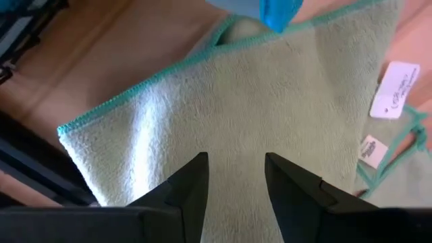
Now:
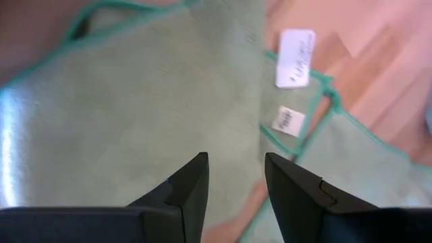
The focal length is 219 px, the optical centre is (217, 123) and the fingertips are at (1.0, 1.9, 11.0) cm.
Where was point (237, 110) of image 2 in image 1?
[342, 133]
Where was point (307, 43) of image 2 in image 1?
[410, 77]
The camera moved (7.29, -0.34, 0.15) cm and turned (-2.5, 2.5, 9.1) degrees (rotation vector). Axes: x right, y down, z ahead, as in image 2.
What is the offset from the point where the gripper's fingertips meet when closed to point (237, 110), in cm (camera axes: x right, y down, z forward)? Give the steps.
In image 1: (342, 133)
Lens distortion: small
Without the rotation = (342, 133) rotated by (2.5, -2.5, -9.1) degrees = (329, 105)
Shift in x = 329 − 237 = 92 px
Pixels from centre = 329 − 217 = 112 px
Depth = (focal length × move right − pixels from centre × move ahead) ÷ shift = (219 × 7.29 − 112 × 0.15) ÷ 92 = (1596.51 − 16.8) ÷ 92 = 1579.71 ÷ 92 = 17.2 cm
Right of the camera = (x − centre x) × depth ÷ focal length = (237 − 217) × 17.2 ÷ 219 = 1.6 cm
Down from the camera = (y − centre y) × depth ÷ focal length = (110 − 123) × 17.2 ÷ 219 = -1.0 cm
Offset = (right, down, depth) − fingertips = (1.6, -1.0, 17.2) − (1.0, 1.9, 11.0) = (0.6, -2.9, 6.2) cm
Between the fingers? no
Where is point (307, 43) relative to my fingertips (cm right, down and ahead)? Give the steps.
In image 1: (410, 77)
Lens distortion: small
Without the rotation = (410, 77) rotated by (2.5, -2.5, -9.1) degrees = (386, 40)
Shift in x = 386 − 307 = 79 px
Pixels from centre = 386 − 217 = 169 px
Depth = (focal length × move right − pixels from centre × move ahead) ÷ shift = (219 × 7.29 − 169 × 0.15) ÷ 79 = (1596.51 − 25.35) ÷ 79 = 1571.16 ÷ 79 = 19.9 cm
Right of the camera = (x − centre x) × depth ÷ focal length = (307 − 217) × 19.9 ÷ 219 = 8.2 cm
Down from the camera = (y − centre y) × depth ÷ focal length = (43 − 123) × 19.9 ÷ 219 = -7.3 cm
Offset = (right, down, depth) − fingertips = (8.2, -7.3, 19.9) − (1.0, 1.9, 11.0) = (7.2, -9.2, 8.9) cm
Between the fingers? no
